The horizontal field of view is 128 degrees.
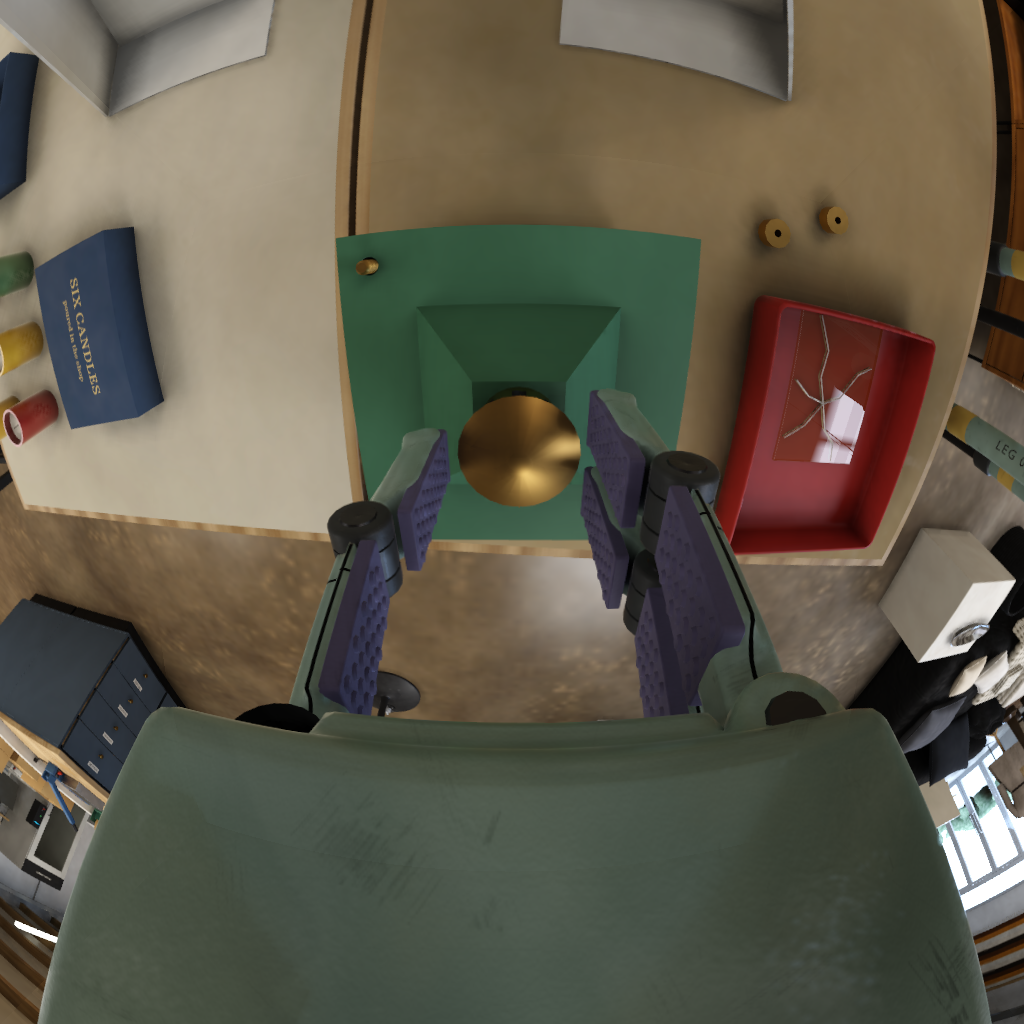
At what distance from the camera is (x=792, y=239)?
0.29m

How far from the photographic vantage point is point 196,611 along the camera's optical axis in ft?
5.76

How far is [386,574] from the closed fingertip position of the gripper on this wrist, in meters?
0.05

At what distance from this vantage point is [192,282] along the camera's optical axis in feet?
1.00

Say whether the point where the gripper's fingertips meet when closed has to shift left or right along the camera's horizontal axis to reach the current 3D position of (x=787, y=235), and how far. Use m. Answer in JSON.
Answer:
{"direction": "right", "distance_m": 0.218}

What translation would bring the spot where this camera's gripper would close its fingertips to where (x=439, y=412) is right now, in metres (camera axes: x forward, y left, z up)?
(0.056, 0.032, 0.033)

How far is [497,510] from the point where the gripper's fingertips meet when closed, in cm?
9.6

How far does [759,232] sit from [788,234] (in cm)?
2.5

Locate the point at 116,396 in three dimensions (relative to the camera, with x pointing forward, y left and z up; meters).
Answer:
(0.316, 0.382, 0.112)

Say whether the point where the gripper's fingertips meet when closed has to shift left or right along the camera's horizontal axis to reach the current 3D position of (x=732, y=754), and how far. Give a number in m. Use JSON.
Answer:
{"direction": "right", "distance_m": 0.019}

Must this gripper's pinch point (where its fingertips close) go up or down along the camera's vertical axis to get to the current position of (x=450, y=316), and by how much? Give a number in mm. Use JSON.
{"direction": "up", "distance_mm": 69}

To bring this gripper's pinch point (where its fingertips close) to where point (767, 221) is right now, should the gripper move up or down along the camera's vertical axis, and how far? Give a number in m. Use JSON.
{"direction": "up", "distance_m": 0.220}

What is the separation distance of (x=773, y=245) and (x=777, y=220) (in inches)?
0.86

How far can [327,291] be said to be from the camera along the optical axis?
32.2 cm

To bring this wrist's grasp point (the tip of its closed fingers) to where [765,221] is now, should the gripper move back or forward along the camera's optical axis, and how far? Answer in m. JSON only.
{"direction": "forward", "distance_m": 0.143}

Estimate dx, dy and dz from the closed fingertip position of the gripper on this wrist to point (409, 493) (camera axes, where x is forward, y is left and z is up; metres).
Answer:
(-0.023, 0.026, -0.004)

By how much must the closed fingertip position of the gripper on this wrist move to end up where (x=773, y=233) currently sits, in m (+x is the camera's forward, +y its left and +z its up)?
(0.142, -0.204, 0.210)

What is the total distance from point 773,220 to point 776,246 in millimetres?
22

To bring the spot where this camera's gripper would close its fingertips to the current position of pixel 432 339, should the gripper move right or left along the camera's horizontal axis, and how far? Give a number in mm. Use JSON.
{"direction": "left", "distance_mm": 33}

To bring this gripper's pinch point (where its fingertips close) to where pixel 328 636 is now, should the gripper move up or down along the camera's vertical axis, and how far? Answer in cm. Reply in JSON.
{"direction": "down", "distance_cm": 2.9}
